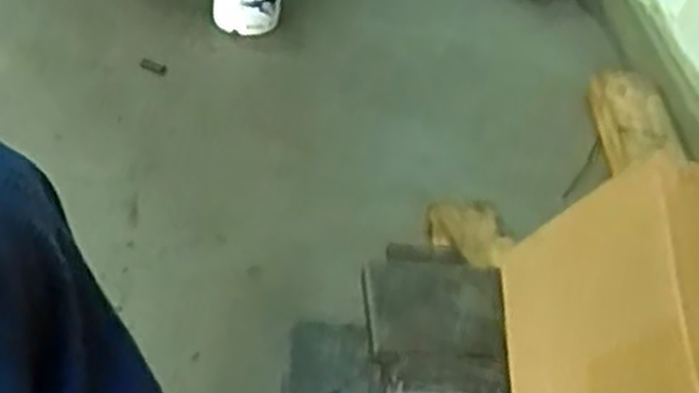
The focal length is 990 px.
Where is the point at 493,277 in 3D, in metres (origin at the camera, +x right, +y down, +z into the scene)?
(0.124, 0.070, 0.900)

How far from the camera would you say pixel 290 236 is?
115.3 centimetres

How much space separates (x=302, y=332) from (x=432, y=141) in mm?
492

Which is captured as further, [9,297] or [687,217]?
[687,217]

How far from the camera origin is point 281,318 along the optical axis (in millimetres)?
1052

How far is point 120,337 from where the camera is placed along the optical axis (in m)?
0.480

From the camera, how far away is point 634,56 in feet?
5.110

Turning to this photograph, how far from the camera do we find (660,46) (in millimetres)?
1506

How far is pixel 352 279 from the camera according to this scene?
1.084 m

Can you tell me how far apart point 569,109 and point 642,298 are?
3.253 feet

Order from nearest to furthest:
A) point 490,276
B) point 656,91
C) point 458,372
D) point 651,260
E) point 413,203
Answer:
1. point 651,260
2. point 458,372
3. point 490,276
4. point 413,203
5. point 656,91

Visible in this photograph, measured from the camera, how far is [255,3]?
144.2 centimetres

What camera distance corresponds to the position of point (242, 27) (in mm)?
1460

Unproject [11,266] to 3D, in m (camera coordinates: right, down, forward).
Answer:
(-0.120, 0.025, 0.340)

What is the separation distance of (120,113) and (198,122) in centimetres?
11.3

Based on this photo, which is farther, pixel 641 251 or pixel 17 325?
pixel 641 251

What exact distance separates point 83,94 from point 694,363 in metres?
1.039

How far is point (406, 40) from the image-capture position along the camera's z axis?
5.138 ft

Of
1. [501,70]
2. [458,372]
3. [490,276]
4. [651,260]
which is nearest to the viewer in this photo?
[651,260]

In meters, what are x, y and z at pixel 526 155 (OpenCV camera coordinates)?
(0.263, -0.065, 1.543)

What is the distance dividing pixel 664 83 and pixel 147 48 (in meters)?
0.718

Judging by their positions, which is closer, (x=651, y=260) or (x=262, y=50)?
(x=651, y=260)

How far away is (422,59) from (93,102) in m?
0.526
